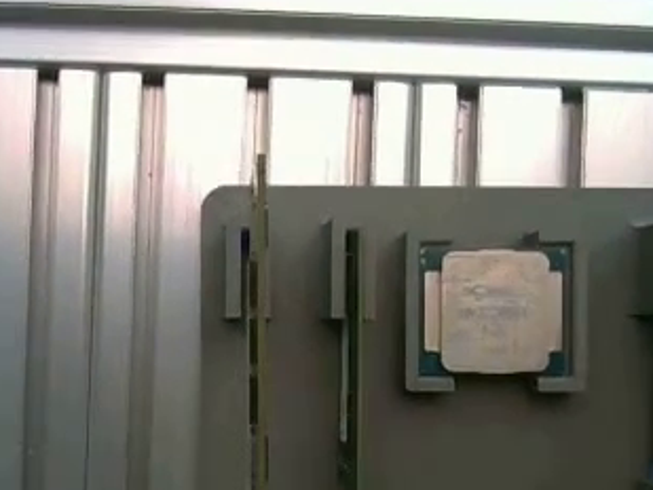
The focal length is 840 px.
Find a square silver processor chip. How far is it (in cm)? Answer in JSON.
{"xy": [497, 300], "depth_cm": 29.3}
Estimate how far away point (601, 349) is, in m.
0.307
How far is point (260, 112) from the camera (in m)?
0.319
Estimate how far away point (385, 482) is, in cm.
30.7
